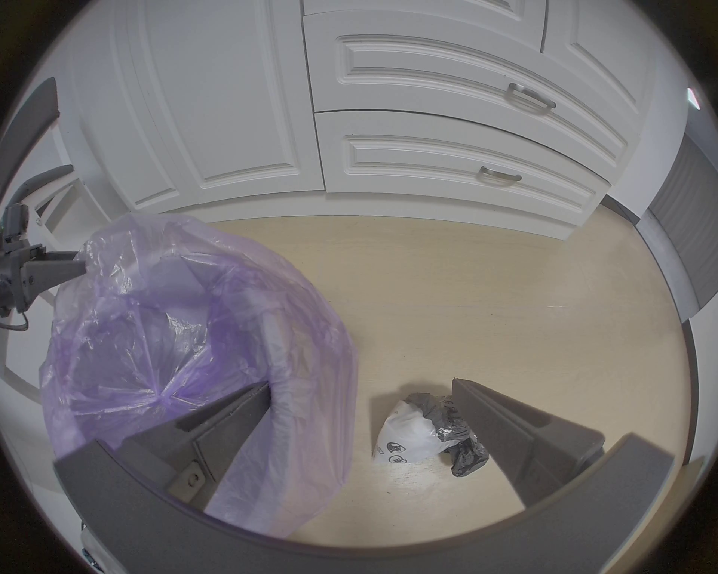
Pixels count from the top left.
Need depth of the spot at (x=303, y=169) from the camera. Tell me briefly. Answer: About 38.3cm.
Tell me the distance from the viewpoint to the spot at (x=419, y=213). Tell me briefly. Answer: It's about 47.9cm away.
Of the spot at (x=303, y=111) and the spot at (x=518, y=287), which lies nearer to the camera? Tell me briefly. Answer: The spot at (x=303, y=111) is closest.
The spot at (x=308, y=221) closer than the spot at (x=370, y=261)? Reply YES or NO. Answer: NO
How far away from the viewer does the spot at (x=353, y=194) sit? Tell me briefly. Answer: Its depth is about 44.6cm.
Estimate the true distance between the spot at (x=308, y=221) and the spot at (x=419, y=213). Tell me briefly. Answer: Around 29.8cm, point to point.
